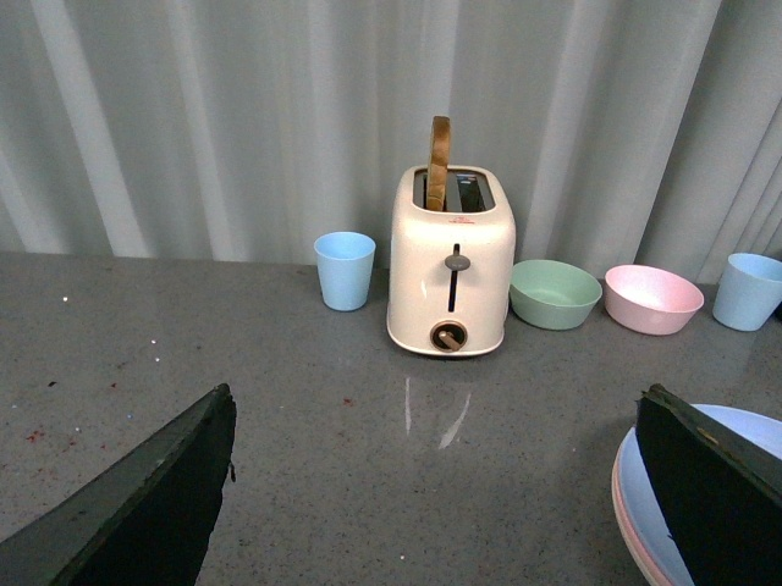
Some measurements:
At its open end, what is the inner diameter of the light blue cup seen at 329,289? ~7.4 centimeters.
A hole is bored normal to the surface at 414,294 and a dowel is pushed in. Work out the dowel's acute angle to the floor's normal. ~89°.
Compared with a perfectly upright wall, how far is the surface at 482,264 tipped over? ~2°.
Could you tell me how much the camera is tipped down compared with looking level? ~30°.
